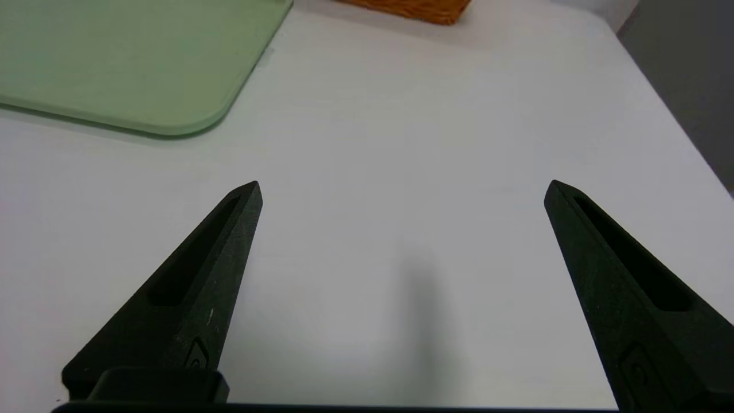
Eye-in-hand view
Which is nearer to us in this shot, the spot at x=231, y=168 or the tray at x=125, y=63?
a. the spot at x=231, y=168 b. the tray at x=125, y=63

a

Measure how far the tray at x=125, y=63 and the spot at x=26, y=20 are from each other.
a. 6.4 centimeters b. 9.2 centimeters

b

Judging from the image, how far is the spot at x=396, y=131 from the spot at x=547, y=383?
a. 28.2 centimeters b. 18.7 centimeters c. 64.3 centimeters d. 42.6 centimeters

b

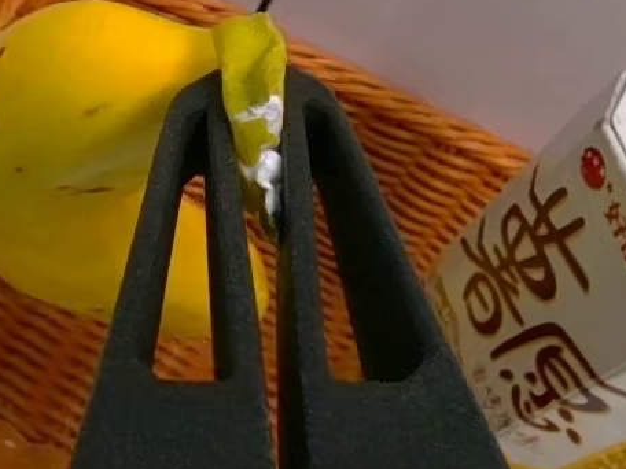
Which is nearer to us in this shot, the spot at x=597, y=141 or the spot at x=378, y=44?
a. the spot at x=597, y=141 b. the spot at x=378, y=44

a

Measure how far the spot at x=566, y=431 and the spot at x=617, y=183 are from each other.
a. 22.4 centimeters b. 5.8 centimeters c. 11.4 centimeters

b

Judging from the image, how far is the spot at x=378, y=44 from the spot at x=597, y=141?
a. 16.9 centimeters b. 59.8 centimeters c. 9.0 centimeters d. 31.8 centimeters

a

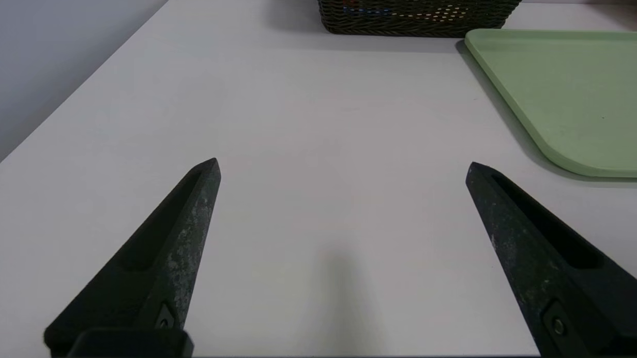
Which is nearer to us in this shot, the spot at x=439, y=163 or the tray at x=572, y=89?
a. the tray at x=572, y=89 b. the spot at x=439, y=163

b

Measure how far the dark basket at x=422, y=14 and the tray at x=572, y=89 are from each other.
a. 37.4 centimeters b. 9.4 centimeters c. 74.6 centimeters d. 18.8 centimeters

d

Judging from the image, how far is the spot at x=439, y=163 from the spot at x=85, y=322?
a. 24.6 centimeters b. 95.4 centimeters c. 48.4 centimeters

a

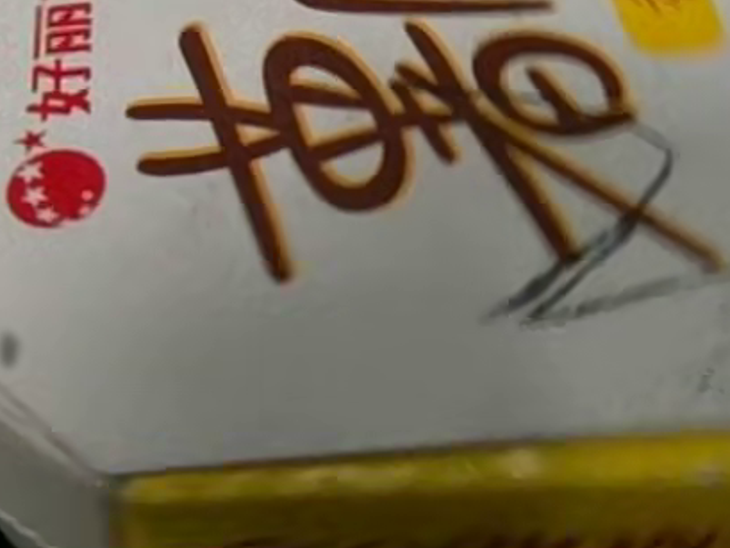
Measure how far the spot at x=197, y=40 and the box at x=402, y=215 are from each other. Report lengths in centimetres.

1.9 centimeters

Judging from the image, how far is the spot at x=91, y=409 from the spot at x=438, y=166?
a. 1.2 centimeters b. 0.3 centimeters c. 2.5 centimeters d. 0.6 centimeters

c

